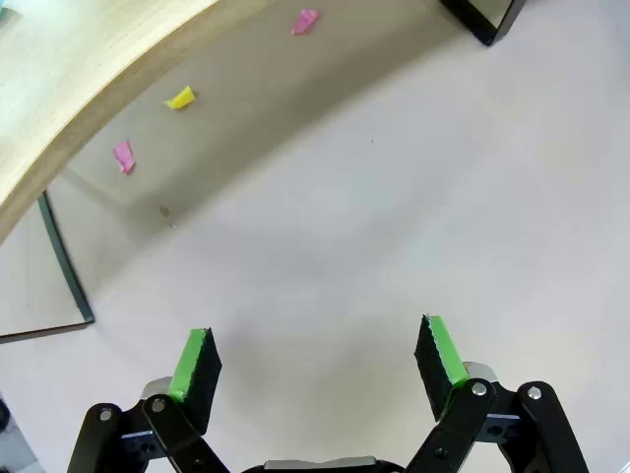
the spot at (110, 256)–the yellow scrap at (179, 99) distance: 0.138 m.
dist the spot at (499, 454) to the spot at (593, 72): 0.330 m.
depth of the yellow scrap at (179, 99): 0.257 m.
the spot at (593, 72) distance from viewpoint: 0.222 m.
